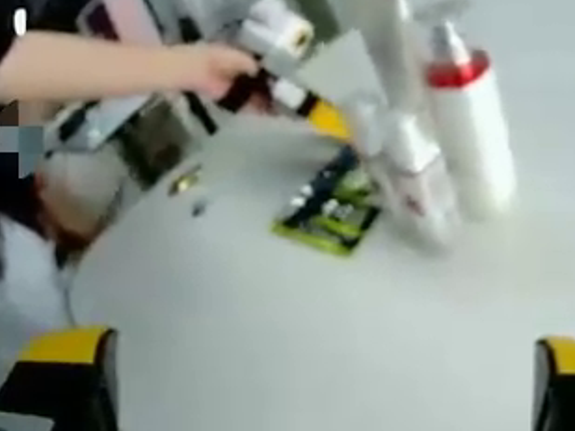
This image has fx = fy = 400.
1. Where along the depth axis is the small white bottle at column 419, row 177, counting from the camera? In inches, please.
Roughly 9.9 inches.
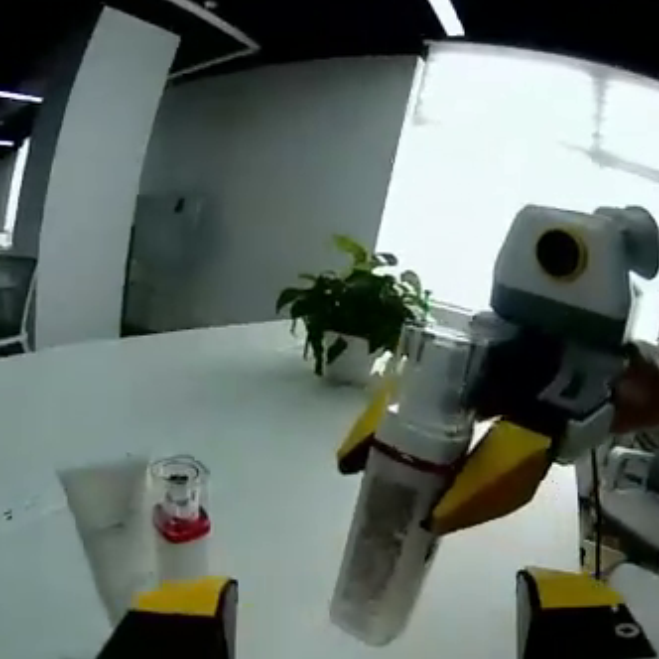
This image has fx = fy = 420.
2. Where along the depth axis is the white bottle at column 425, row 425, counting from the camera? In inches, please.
Roughly 5.0 inches.
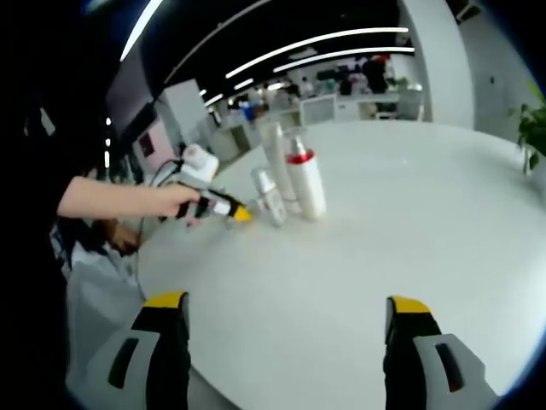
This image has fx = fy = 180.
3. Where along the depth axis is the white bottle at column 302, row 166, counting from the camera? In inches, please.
Roughly 10.8 inches.
